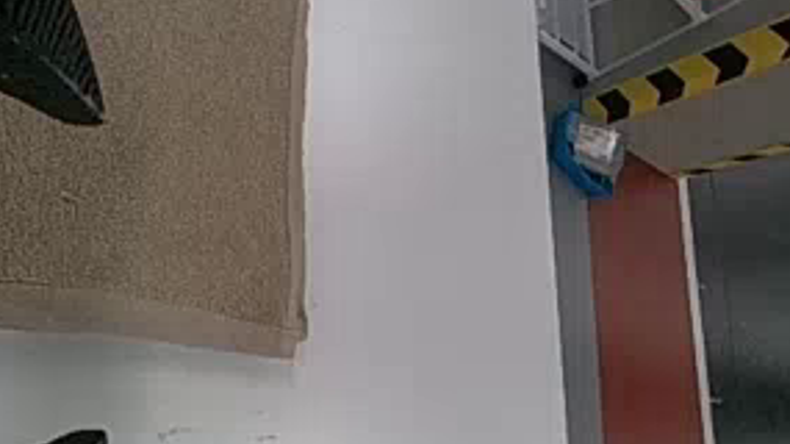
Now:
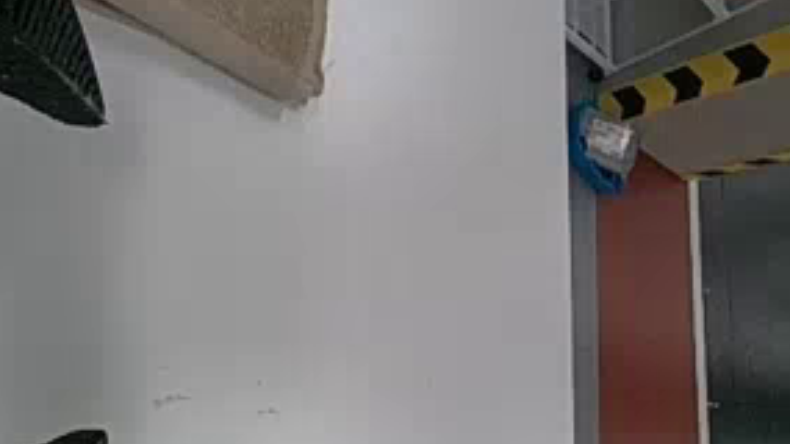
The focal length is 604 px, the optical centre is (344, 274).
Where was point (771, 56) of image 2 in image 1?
[750, 55]
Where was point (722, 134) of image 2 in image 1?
[707, 132]
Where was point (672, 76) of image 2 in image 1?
[654, 78]
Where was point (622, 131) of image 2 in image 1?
[608, 135]
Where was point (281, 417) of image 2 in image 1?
[279, 441]
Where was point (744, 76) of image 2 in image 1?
[724, 75]
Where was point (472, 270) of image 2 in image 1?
[458, 288]
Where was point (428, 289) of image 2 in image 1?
[416, 310]
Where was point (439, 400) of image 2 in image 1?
[432, 416]
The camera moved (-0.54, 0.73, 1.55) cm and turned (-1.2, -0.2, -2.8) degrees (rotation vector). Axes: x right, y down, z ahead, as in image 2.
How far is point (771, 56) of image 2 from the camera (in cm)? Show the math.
Same point in image 1: (750, 55)
Lens distortion: small
With the camera's turn undone = (750, 55) rotated by (1.2, 0.2, 2.8) degrees = (767, 60)
Parallax in x = 767 - 771 = -4 px, too small to triangulate
Depth ≈ 187.8 cm
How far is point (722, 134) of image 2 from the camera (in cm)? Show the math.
Same point in image 1: (707, 132)
Lens distortion: small
With the camera's turn undone = (707, 132) rotated by (1.2, 0.2, 2.8) degrees = (719, 136)
Parallax in x = 719 - 722 = -3 px, too small to triangulate
Depth ≈ 231.9 cm
